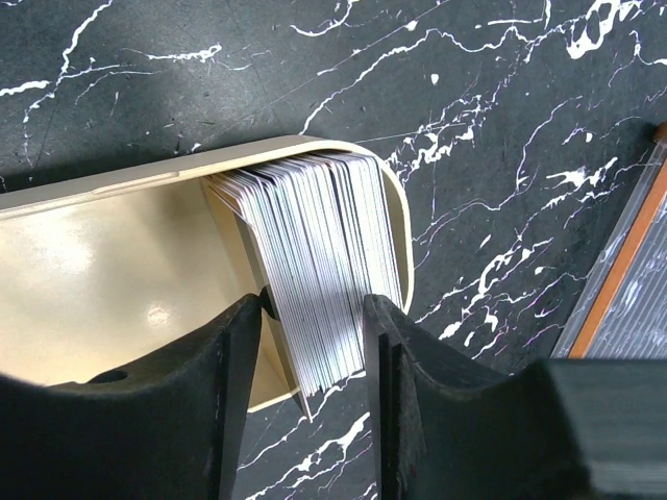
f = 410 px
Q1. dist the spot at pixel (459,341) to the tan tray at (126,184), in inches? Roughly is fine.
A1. 9 in.

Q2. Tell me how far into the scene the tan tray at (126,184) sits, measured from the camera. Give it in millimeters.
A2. 122 mm.

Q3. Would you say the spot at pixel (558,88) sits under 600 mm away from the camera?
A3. Yes.

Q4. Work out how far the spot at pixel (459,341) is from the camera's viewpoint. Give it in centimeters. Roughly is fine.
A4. 27 cm.

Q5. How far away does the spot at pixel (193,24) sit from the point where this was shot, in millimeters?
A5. 153 mm.

